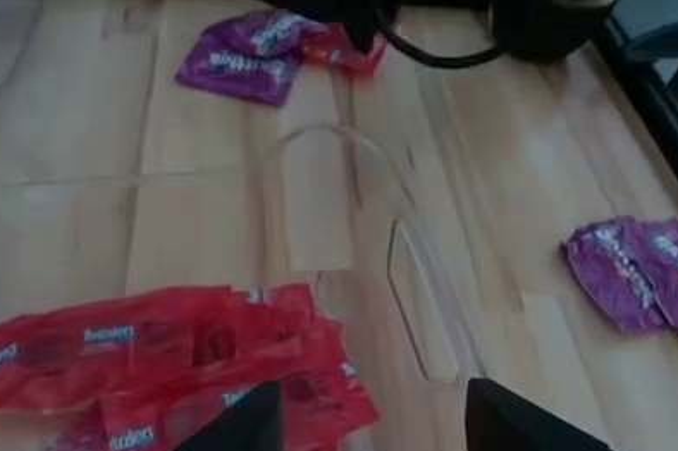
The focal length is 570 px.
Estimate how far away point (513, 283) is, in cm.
33.9
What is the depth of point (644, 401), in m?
0.30
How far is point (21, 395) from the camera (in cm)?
25.6
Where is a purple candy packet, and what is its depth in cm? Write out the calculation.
Pixel: (219, 71)
Edge pixels: (186, 56), (291, 82)
Size in pixels = sqrt((291 - 186)**2 + (82 - 56)**2) = 108 px
Actual size ~ 8.4 cm
Distance = focal length * actual size / size in pixels = 570 * 8.4 / 108 = 44.3 cm
